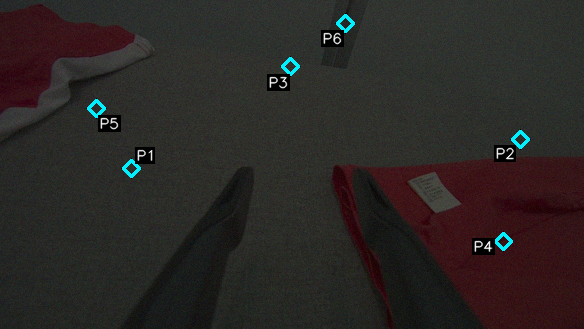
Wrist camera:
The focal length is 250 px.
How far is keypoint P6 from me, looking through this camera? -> From the lens, keypoint P6 is about 24.5 in away.
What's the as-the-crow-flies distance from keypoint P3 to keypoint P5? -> Keypoint P3 and keypoint P5 sit about 9.3 in from each other.
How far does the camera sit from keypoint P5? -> From the lens, keypoint P5 is about 8.4 in away.
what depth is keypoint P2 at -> Keypoint P2 is at a depth of 11.9 in.
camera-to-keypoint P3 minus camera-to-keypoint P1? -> The front-to-back separation from keypoint P1 back to keypoint P3 is 7.0 in.
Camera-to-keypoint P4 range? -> The range from the camera to keypoint P4 is 6.8 in.
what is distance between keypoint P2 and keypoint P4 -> The straight-line distance between keypoint P2 and keypoint P4 is 8.2 in.
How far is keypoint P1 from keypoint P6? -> Taking depth into account, keypoint P1 and keypoint P6 are 24.8 in apart.
